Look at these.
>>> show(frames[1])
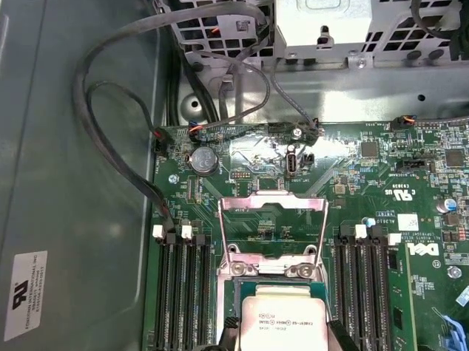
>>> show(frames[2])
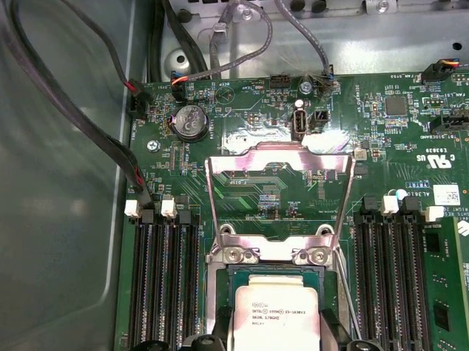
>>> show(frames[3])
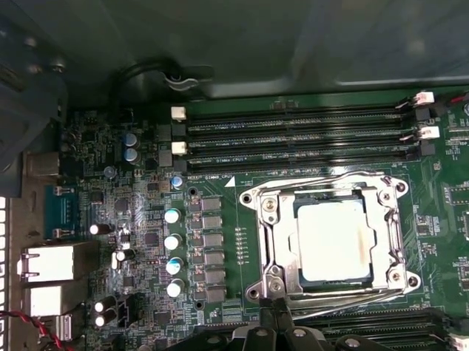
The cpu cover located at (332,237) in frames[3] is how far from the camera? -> 16.6 cm
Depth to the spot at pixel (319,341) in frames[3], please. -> 9.2 cm
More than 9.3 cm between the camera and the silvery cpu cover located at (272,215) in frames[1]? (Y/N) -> Y
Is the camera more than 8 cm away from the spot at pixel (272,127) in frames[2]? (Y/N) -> Y
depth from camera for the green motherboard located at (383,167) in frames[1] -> 21.0 cm
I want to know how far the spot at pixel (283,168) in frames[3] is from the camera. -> 17.8 cm
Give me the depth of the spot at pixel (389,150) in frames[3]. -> 17.9 cm
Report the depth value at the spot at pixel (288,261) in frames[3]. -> 16.5 cm
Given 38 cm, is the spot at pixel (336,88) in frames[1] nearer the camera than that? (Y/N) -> Y
